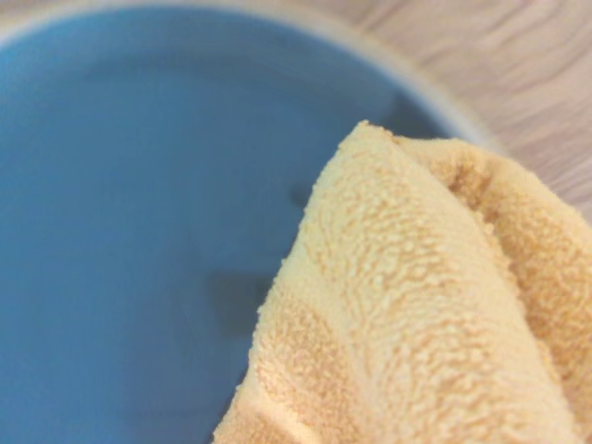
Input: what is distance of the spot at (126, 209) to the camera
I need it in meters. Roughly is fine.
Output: Around 0.20 meters
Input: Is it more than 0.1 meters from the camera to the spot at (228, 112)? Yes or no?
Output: Yes
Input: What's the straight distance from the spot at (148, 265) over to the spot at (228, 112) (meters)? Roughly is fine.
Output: Around 0.06 meters
